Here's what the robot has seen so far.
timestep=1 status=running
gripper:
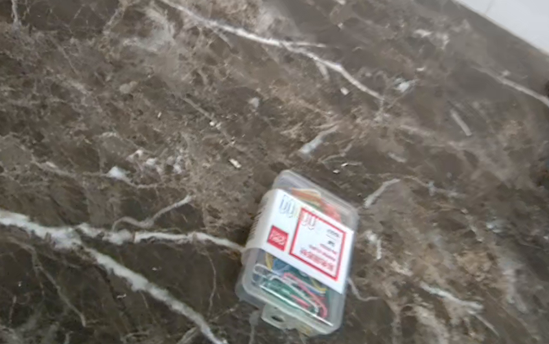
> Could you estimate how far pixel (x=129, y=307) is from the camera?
About 20.1 cm.
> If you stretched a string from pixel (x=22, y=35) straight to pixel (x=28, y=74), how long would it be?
I get 2.7 cm.
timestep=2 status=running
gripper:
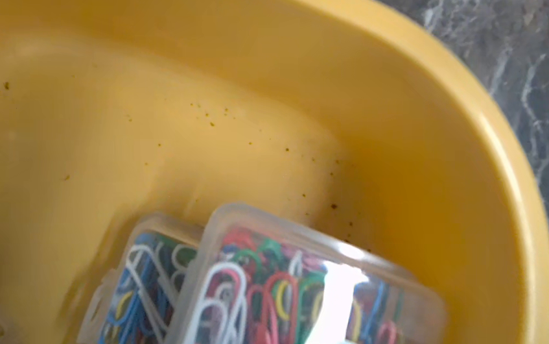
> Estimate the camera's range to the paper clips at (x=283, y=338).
Depth: 8.9 cm.
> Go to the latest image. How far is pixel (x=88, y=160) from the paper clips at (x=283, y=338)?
Around 8.1 cm.
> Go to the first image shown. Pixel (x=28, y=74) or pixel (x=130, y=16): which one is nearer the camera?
Pixel (x=28, y=74), I think.
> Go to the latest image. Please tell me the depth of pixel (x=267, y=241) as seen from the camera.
9.0 cm or so.
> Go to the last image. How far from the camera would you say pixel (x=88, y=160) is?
I'd estimate 13.2 cm.
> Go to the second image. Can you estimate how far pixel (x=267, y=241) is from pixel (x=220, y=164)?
It comes to 5.0 cm.
